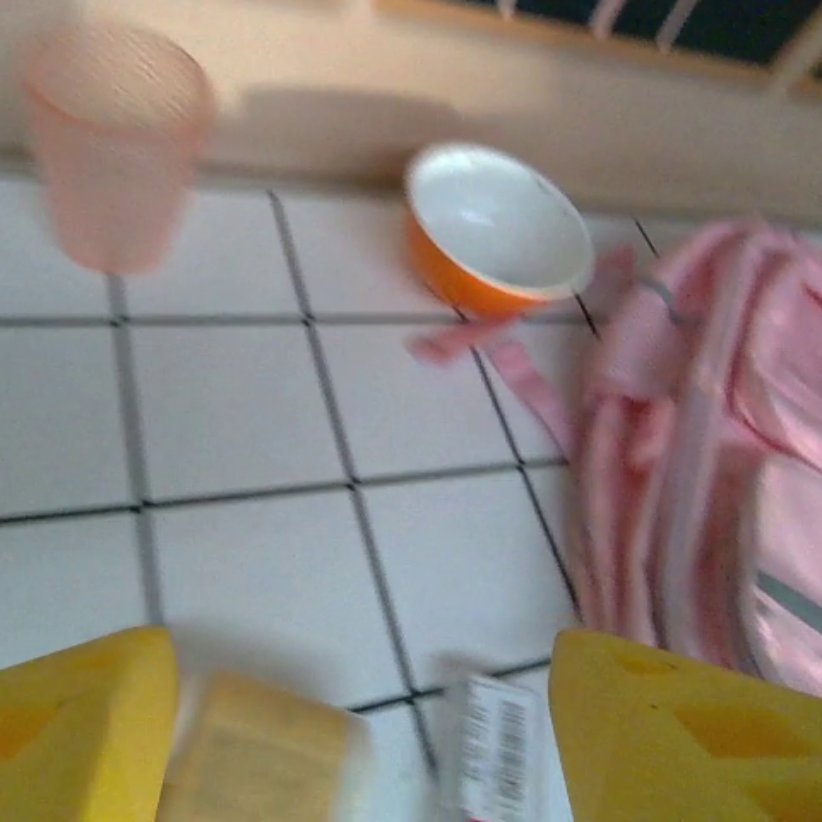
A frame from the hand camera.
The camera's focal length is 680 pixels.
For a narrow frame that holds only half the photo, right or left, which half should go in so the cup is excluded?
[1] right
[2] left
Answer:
1
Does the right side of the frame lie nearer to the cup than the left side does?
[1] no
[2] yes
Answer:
1
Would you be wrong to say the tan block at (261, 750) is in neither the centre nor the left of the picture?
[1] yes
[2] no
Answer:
1
